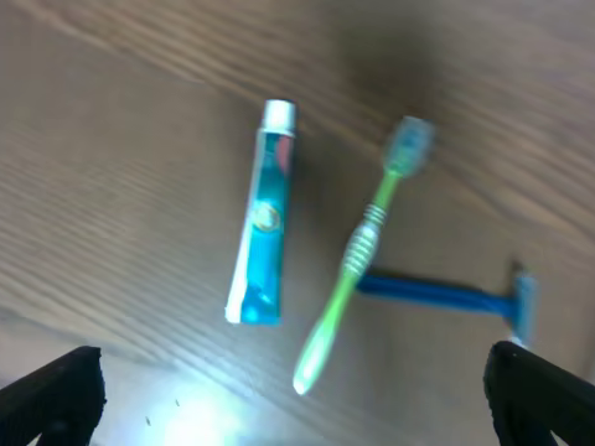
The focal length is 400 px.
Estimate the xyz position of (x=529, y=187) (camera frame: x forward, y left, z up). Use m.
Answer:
(0.281, -0.160, 0.024)

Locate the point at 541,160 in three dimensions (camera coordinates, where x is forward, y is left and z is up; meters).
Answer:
(0.283, -0.169, 0.044)

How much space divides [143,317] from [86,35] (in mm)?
200

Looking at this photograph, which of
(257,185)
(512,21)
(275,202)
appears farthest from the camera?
(512,21)

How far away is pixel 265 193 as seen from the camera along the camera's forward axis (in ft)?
0.82

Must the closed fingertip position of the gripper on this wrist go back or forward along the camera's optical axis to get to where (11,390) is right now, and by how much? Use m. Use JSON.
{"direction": "back", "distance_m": 0.023}

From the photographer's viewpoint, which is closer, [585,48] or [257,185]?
[257,185]

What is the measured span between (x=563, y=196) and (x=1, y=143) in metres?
0.39

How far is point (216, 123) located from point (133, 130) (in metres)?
0.06

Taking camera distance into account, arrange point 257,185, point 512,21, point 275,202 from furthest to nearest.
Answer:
point 512,21 → point 257,185 → point 275,202

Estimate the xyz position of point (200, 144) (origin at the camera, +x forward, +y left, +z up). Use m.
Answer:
(0.272, 0.066, 0.054)

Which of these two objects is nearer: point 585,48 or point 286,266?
point 286,266

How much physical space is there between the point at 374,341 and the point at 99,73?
0.858ft

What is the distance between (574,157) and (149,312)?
0.31 metres

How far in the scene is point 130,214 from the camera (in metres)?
0.27

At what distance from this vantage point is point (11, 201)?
0.26 meters

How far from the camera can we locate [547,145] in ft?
0.93

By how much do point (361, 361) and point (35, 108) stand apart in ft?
0.92

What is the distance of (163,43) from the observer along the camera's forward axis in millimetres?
278

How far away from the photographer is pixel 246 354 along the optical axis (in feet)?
0.86

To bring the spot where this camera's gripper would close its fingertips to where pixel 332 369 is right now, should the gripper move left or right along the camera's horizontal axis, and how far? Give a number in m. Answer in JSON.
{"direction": "right", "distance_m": 0.026}

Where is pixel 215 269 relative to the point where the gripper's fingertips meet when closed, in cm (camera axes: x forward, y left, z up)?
(17.0, 5.1, 0.3)

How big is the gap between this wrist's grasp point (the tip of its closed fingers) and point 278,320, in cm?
16.7

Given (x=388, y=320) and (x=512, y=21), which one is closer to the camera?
(x=388, y=320)

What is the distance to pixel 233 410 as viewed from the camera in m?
0.26

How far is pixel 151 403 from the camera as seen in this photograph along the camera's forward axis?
25.6cm

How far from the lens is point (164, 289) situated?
0.861 feet
